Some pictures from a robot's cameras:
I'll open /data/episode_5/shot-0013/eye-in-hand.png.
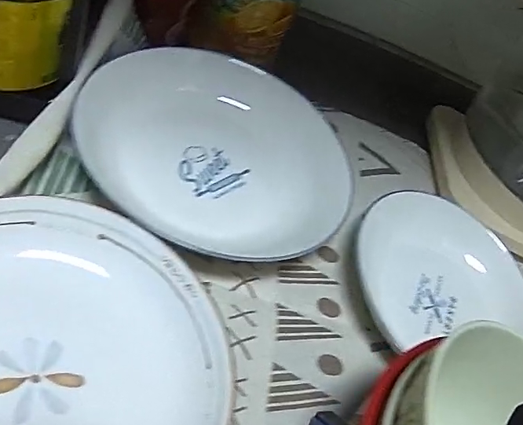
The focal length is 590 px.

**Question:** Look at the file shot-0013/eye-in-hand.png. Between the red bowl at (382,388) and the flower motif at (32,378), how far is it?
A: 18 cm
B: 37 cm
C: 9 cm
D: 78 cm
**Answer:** A: 18 cm

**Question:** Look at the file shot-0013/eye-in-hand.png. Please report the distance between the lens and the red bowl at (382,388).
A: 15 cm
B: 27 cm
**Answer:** B: 27 cm

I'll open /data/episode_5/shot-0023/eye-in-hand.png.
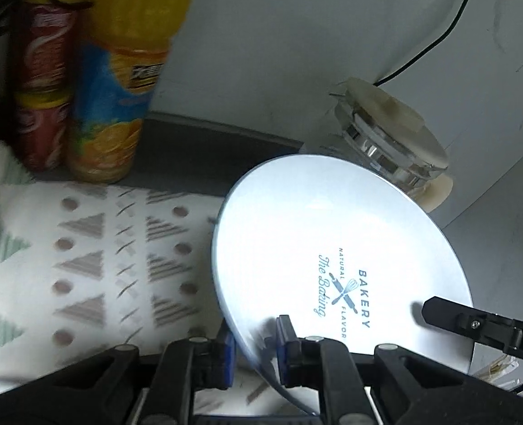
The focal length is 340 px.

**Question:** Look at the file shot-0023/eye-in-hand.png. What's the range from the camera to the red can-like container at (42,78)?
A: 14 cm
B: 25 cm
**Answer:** B: 25 cm

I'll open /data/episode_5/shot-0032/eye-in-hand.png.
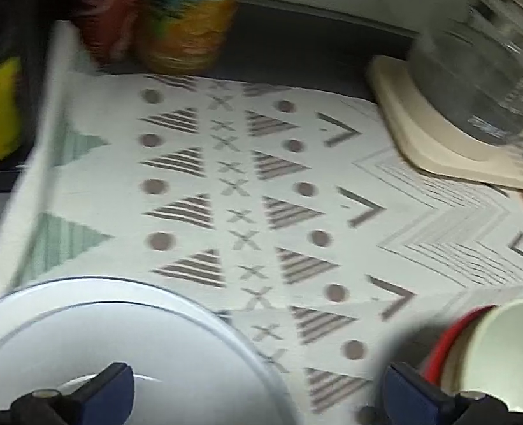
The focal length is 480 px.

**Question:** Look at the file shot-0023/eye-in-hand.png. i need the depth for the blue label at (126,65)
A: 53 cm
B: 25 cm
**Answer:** B: 25 cm

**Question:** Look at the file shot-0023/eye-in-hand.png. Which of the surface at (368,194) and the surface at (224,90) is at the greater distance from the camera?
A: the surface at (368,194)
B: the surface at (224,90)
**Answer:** B: the surface at (224,90)

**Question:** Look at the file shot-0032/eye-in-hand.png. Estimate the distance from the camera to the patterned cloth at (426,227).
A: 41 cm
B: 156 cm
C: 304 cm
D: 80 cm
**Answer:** A: 41 cm

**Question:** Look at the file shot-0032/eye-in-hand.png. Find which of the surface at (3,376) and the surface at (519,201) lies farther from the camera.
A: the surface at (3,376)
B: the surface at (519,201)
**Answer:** B: the surface at (519,201)

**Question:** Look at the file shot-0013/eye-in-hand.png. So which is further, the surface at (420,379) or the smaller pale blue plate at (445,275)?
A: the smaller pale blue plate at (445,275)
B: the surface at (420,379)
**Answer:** A: the smaller pale blue plate at (445,275)

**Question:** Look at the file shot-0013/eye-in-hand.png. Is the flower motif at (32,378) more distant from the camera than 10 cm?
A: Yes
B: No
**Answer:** A: Yes

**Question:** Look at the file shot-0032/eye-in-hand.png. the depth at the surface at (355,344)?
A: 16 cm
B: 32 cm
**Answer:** B: 32 cm

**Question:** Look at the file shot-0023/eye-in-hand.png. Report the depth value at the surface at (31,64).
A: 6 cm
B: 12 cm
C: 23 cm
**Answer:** C: 23 cm

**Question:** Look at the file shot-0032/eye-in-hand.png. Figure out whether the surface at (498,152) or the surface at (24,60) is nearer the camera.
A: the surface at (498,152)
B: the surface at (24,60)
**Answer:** B: the surface at (24,60)

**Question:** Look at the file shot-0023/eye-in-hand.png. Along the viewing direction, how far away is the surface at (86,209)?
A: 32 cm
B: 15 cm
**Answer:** A: 32 cm

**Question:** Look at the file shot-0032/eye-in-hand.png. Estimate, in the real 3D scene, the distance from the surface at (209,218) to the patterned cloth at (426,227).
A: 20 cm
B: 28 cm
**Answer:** A: 20 cm

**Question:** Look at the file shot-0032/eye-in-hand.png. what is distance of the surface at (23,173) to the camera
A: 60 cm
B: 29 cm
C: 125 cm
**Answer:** B: 29 cm

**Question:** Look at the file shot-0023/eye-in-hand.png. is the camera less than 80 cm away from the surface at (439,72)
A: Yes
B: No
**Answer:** A: Yes

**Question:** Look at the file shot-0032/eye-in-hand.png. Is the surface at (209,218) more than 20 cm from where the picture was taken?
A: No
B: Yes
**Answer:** B: Yes

